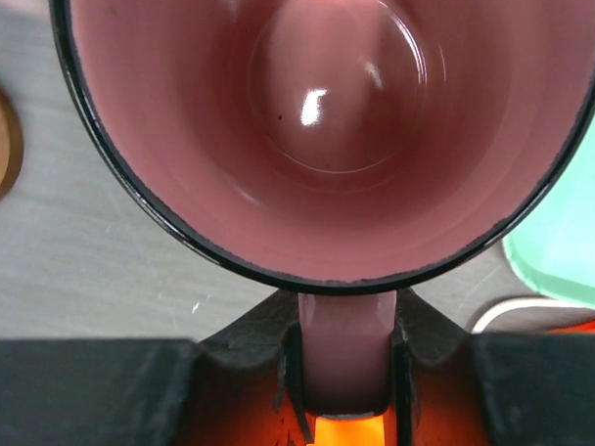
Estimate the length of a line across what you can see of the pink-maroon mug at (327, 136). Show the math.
Physical span ≈ 8.2 cm
Edge pixels: (92, 136), (581, 136)
Span in the image = 581 - 92 = 489 px
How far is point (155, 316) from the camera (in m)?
0.297
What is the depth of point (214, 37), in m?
0.117
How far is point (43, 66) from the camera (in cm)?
26.9
